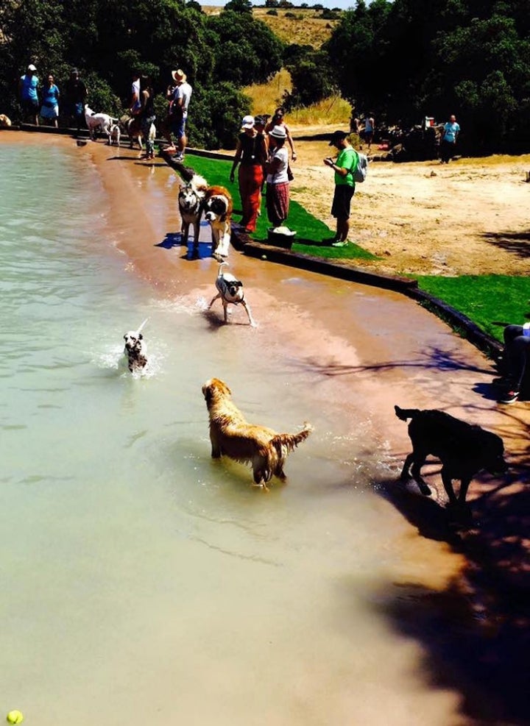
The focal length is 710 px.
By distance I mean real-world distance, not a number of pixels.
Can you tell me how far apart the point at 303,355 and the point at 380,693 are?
203 inches

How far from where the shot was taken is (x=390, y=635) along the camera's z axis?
4805 millimetres

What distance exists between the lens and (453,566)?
17.9 ft

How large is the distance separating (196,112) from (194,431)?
93.2 feet

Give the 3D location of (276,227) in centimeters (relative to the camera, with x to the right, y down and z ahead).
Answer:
(21, -253, 1324)

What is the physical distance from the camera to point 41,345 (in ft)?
29.9

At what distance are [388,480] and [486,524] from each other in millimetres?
978

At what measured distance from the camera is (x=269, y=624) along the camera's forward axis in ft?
16.1

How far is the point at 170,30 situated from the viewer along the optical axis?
1222 inches

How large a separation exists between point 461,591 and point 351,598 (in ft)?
2.69

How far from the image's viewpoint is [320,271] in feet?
40.5

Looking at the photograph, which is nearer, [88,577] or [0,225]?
[88,577]

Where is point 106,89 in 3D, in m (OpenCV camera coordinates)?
(-6.69, -11.55, 29.84)

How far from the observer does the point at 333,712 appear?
4.23m

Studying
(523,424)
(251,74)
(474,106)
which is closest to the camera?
(523,424)

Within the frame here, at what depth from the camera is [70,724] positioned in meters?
4.15

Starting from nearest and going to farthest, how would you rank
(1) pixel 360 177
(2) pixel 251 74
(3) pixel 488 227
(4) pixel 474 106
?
1. (1) pixel 360 177
2. (3) pixel 488 227
3. (4) pixel 474 106
4. (2) pixel 251 74

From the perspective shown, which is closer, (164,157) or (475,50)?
(164,157)

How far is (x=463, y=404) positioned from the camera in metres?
7.79

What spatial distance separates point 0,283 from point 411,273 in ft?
22.5

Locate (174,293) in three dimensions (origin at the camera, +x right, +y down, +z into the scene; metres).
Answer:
(-1.41, -1.08, 11.07)

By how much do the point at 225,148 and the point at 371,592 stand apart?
104 feet
